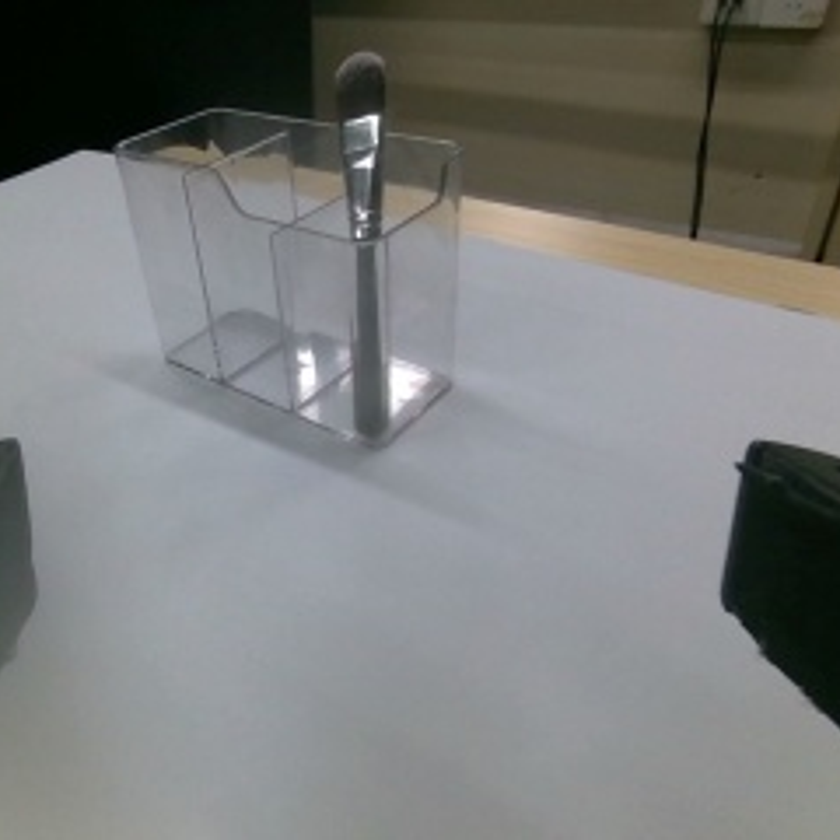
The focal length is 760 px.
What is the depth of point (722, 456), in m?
0.271
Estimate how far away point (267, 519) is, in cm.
26.6
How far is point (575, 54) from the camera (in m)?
1.350
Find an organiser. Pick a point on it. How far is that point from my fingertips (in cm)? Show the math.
Where the fingertips would meet: at (370, 462), depth ≈ 11.2 cm
Organiser: at (302, 313), depth ≈ 27.4 cm
Forward = object depth - fingertip depth = 27.4 - 11.2 = 16.2 cm
Right of the fingertips ≈ -1.2 cm
Down from the fingertips ≈ -4.4 cm
Distance = √(forward² + right² + down²) = √(16.2² + (-1.2)² + (-4.4)²) = 16.8 cm
